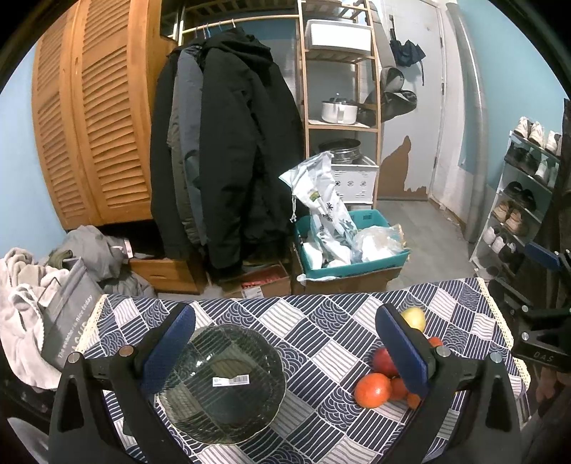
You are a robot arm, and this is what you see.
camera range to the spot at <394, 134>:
1406 millimetres
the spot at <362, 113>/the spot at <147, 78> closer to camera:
The spot at <147, 78>
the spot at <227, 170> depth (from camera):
539 millimetres
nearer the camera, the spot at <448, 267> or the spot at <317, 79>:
The spot at <317, 79>
